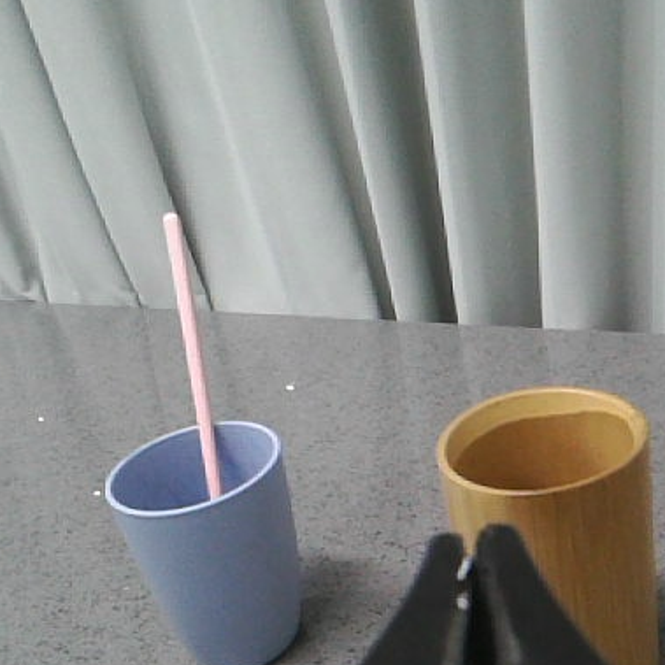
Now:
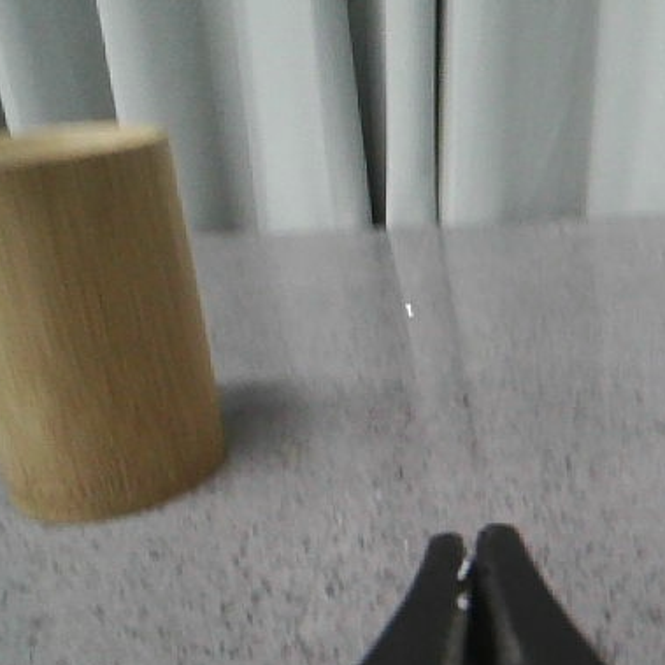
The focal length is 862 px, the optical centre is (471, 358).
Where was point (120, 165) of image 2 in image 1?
[617, 492]
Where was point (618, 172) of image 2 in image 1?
out of view
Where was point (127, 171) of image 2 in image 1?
[622, 494]
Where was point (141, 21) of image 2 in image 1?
[569, 143]
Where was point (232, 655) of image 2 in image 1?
out of view
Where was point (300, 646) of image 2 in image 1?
out of view
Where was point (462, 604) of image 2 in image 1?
on the gripper
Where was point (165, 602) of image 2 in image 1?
out of view
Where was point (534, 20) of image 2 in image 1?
out of view
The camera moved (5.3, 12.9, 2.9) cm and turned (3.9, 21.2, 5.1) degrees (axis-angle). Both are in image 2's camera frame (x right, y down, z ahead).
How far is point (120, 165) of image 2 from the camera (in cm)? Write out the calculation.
Same point in image 1: (617, 492)
Lens distortion: small
Without the rotation = (617, 492) rotated by (-3.9, -21.2, -5.1) degrees = (309, 555)
Shift in y = 555 - 165 = 390 px
Pixels from centre = 555 - 358 = 197 px
Depth = (focal length × move down - pixels from centre × move ahead) / shift = (862 × 12.9 - 197 × 2.9) / 390 = (11119.8 - 571.3) / 390 = 10548.5 / 390 = 27.0 cm
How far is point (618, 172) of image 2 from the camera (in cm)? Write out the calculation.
Same point in image 1: out of view, so can't triangulate
Estimated depth ≈ 69.2 cm
